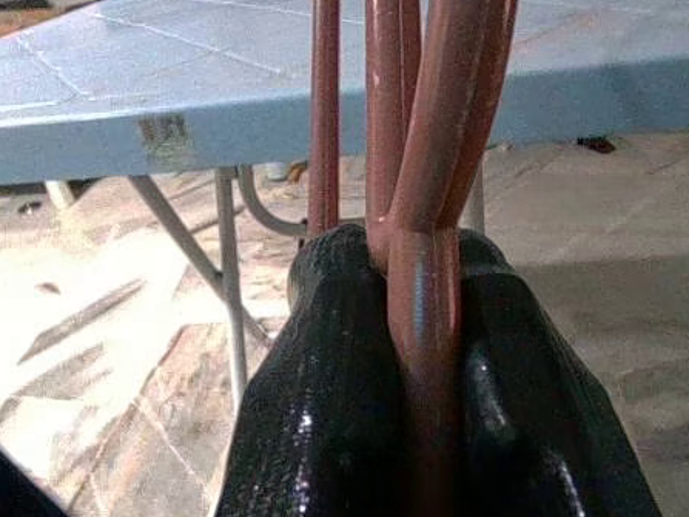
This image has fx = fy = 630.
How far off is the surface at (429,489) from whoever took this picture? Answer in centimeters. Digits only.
6.2
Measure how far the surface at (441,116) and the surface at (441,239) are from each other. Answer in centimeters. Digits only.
1.3
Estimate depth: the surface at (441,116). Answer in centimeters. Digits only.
6.2
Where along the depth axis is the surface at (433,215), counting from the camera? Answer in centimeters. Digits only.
6.6
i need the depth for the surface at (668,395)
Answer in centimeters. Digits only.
101.3
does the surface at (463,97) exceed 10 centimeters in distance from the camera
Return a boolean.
False
